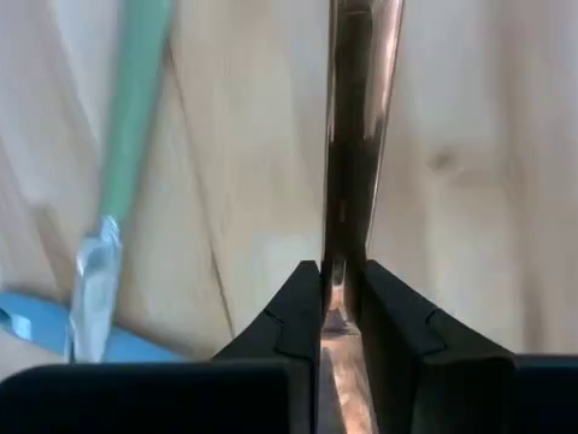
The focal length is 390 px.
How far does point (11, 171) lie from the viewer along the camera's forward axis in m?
0.182

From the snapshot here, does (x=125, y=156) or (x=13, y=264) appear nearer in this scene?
(x=125, y=156)

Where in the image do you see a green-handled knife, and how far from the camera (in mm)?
(136, 109), 158 mm

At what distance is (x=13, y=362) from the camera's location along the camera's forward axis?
0.211m

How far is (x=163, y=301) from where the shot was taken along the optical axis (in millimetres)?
186

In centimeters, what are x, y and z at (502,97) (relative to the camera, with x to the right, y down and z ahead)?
(7.9, -4.4, 13.9)

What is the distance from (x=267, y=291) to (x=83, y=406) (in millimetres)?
141

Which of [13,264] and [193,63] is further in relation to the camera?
[13,264]

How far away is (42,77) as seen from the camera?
0.168m

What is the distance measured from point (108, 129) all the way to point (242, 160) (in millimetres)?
57

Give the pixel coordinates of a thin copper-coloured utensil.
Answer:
[354, 121]

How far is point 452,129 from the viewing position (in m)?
0.145

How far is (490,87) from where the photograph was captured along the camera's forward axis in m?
0.139

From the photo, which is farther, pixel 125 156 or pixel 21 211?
pixel 21 211

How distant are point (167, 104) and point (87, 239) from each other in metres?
0.073

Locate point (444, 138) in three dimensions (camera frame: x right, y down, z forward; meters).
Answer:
(0.060, -0.030, 0.146)

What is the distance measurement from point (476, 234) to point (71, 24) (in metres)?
0.183

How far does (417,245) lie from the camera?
159mm

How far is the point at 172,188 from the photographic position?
0.171 metres
